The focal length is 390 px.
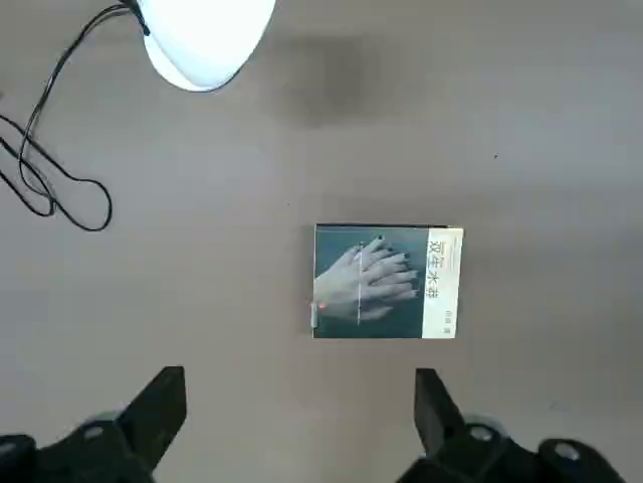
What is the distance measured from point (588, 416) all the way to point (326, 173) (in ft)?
1.817

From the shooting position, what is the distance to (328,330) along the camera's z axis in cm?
56.3

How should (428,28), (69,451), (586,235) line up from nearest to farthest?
1. (69,451)
2. (428,28)
3. (586,235)

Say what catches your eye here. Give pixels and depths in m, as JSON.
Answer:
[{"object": "book", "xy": [389, 281], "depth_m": 0.559}]

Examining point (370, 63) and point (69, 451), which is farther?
point (370, 63)

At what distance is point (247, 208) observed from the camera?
1.869 feet

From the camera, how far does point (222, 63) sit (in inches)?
10.74

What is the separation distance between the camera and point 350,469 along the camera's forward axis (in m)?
0.633

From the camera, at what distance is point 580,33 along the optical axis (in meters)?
0.513

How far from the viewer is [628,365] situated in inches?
23.16

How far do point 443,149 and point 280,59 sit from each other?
25.7cm

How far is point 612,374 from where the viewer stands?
59.2 centimetres

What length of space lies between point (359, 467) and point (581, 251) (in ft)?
1.573

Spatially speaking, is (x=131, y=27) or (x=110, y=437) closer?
(x=110, y=437)

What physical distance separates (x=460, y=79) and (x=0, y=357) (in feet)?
2.687

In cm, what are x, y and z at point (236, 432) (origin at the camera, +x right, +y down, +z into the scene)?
(-14.1, 30.0, 62.8)

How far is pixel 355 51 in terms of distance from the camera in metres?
0.527

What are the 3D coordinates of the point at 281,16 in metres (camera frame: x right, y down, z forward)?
(-0.056, -0.311, 0.523)
